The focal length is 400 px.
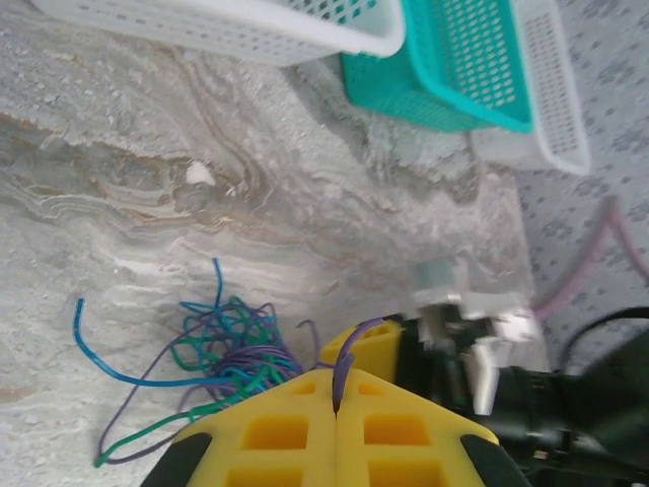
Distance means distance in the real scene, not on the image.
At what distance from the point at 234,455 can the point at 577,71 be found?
32.53 inches

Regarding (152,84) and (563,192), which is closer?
(152,84)

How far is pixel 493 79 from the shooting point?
1.671 ft

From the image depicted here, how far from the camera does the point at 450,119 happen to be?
449 millimetres

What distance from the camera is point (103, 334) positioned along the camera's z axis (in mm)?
229

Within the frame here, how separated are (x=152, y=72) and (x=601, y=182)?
2.271 feet

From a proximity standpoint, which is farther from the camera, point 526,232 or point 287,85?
point 526,232

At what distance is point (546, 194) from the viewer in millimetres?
719

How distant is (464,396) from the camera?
228mm

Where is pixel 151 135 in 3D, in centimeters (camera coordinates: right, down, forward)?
(-12.0, -7.3, 26.8)

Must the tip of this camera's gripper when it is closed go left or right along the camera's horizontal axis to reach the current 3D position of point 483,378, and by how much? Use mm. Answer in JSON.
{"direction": "right", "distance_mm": 87}

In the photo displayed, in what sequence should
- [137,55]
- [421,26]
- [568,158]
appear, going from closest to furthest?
1. [137,55]
2. [421,26]
3. [568,158]

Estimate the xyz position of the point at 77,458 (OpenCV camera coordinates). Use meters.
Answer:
(-0.135, 0.115, 0.211)

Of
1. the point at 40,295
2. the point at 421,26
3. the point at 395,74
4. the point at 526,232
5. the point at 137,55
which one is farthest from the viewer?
the point at 526,232

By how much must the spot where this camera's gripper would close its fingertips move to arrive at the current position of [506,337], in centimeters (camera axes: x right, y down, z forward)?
(9.3, 1.5, 11.8)

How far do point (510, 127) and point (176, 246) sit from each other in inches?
14.62

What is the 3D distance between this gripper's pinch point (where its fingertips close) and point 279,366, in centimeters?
18.9

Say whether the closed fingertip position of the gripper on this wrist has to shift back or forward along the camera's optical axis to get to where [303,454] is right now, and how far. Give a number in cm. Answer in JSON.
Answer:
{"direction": "back", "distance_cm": 3.4}

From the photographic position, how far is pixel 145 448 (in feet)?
0.77

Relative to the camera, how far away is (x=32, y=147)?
22.0cm

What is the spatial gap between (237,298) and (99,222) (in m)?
0.10

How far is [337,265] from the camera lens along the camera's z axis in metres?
0.37

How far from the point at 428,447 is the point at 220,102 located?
0.995ft

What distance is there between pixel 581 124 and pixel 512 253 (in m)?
0.26

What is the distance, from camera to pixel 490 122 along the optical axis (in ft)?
1.33

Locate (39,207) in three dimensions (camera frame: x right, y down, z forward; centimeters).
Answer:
(-16.1, -2.0, 21.8)
